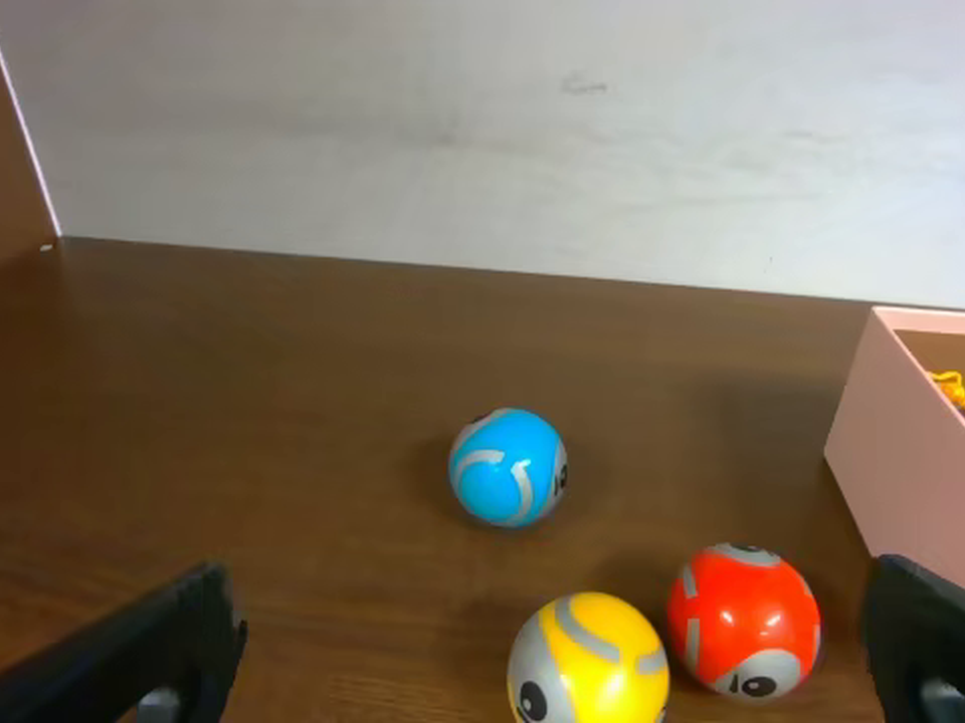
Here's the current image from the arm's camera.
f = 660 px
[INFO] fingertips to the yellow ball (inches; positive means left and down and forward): (-0.4, +4.6, +3.1)
